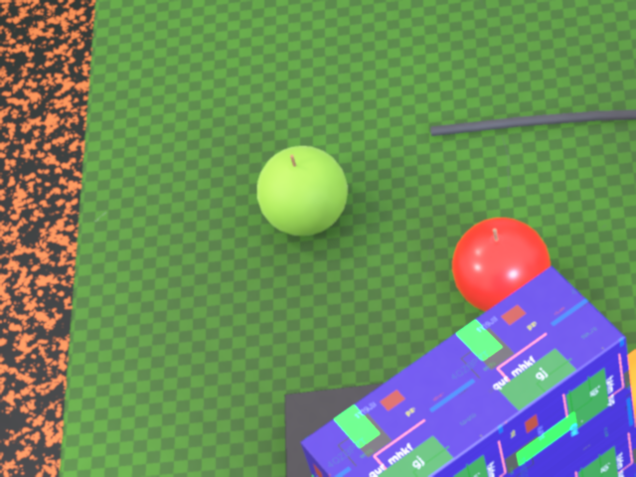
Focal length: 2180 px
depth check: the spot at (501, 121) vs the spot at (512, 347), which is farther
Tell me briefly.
The spot at (501, 121), I'd say.

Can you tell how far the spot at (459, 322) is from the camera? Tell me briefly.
Somewhere near 55.3 inches.

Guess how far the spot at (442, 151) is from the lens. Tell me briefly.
58.7 inches, roughly.

